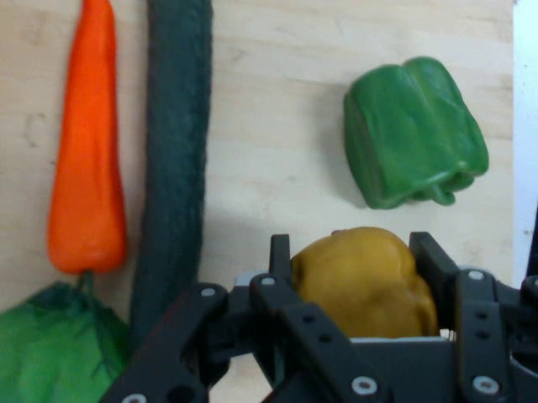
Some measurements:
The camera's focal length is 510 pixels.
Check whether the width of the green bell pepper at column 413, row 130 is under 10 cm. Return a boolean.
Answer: true
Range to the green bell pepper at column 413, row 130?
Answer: 27.7 cm
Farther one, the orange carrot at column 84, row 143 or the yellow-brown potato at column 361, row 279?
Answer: the orange carrot
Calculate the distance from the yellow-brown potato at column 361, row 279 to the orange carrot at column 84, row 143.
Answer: 18.4 cm
